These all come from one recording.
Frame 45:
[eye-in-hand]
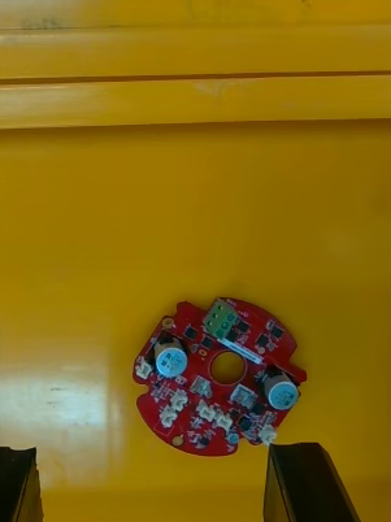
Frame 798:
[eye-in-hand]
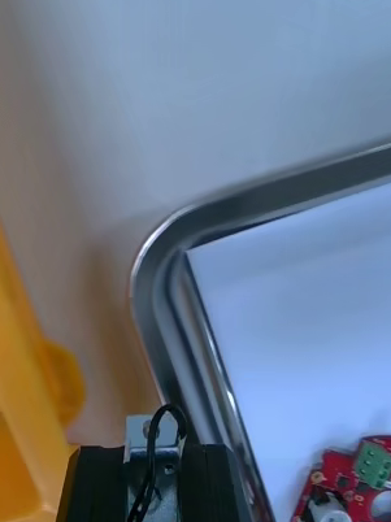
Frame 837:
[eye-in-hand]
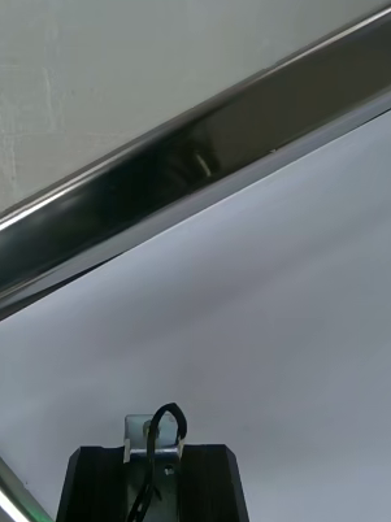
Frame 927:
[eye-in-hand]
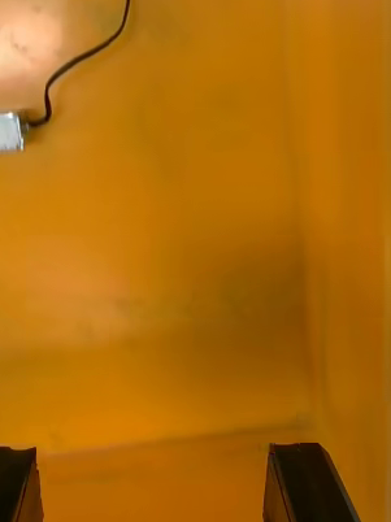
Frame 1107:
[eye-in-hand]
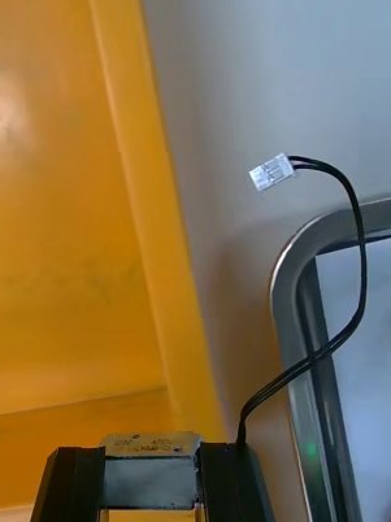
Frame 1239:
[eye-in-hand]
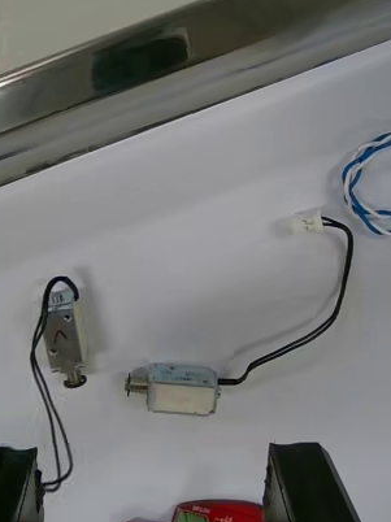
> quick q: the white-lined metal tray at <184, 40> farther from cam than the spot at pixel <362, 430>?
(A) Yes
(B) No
(B) No
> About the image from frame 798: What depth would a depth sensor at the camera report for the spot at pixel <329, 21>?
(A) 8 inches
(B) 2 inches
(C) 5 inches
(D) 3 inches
(A) 8 inches
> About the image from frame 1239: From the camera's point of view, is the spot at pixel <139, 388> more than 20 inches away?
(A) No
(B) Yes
(A) No
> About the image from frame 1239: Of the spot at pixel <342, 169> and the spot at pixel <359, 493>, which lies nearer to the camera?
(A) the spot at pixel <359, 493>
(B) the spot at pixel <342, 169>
(B) the spot at pixel <342, 169>
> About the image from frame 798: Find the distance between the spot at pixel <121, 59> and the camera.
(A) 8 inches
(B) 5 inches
(A) 8 inches
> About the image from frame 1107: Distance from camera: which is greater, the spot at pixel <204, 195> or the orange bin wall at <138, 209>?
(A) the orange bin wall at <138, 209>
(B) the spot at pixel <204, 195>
(B) the spot at pixel <204, 195>
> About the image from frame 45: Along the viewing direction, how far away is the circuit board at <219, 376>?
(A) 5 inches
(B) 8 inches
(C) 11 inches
(C) 11 inches
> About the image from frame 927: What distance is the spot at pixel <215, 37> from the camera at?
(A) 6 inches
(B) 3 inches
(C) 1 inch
(A) 6 inches
